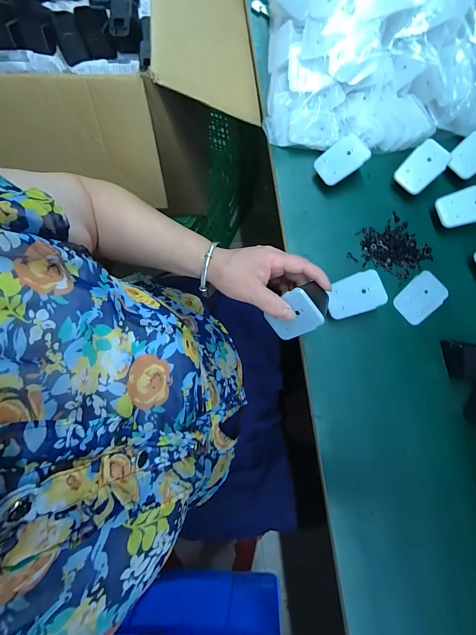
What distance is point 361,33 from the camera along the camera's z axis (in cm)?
30.7

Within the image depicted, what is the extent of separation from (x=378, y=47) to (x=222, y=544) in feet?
3.81

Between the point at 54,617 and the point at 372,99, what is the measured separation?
57.6cm

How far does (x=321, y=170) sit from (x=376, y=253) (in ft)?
0.45

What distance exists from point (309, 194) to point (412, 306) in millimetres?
208

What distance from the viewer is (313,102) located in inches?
13.67

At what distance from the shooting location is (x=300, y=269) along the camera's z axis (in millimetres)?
296

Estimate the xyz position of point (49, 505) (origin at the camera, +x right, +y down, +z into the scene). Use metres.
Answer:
(-0.103, 0.102, 0.200)

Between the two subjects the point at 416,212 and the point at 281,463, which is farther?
the point at 281,463

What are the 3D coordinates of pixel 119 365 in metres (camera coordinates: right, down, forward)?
(-0.086, 0.031, 0.244)

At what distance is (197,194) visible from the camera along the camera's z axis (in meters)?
0.88

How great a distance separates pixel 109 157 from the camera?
16.16 inches

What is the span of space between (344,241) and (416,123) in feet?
0.65

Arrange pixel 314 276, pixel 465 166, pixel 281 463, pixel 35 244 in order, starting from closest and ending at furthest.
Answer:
pixel 35 244, pixel 314 276, pixel 465 166, pixel 281 463

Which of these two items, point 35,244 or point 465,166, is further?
point 465,166

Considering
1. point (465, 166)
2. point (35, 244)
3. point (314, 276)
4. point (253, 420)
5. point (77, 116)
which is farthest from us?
point (253, 420)

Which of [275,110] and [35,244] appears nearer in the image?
[35,244]

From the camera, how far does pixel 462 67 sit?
0.29 m

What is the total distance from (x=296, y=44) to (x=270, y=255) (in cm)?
32.5

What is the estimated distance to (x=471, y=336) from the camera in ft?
1.12

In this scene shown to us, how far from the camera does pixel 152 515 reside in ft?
0.86

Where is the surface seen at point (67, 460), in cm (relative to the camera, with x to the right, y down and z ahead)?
(-10.1, 8.3, 21.1)

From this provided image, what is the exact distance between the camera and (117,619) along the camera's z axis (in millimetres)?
245
